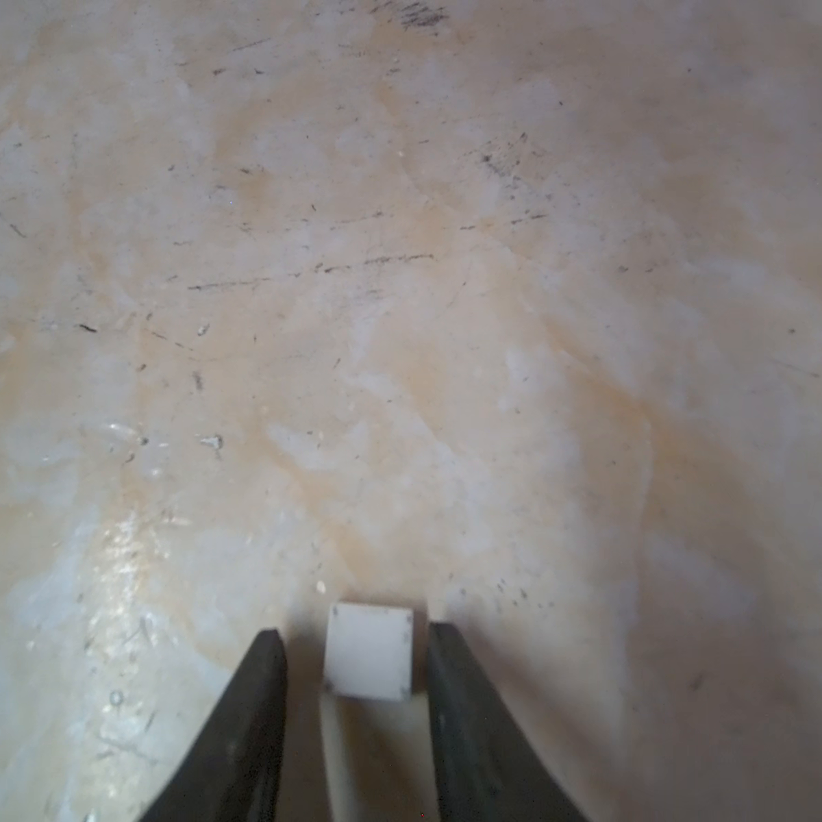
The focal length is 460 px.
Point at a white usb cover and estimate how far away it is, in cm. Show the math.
Location: (368, 652)
Endpoints: (325, 648), (413, 655)
Apparent span = √((413 - 325)² + (655 - 648)²) = 88 px
Real span ≈ 1.9 cm
Depth = focal length · real span / apparent span = 460 · 1.9 / 88 = 9.9 cm
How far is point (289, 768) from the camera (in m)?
0.092
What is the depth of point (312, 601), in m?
0.103
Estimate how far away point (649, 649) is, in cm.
9.8
